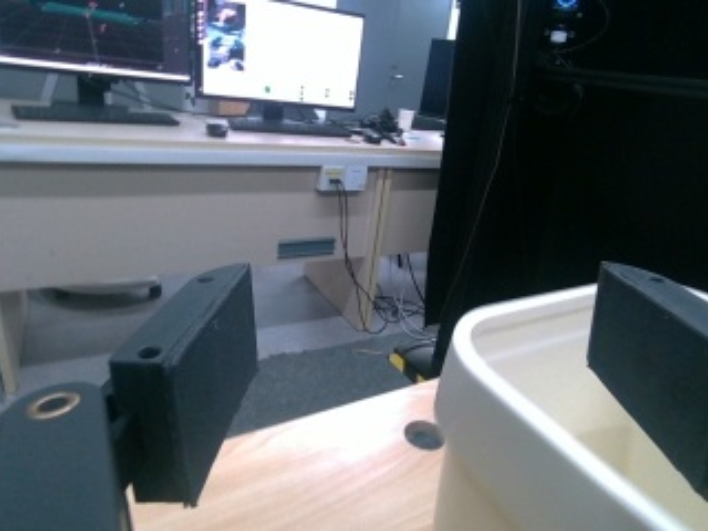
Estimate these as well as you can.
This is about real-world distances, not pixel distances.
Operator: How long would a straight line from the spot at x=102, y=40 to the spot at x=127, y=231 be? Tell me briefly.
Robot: Best guess: 0.63 metres.
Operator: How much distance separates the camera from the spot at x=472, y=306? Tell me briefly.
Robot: I'd say 1.64 metres.
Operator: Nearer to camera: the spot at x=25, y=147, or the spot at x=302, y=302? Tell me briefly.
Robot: I'd say the spot at x=25, y=147.
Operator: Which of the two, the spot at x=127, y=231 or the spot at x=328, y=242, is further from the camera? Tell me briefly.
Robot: the spot at x=328, y=242
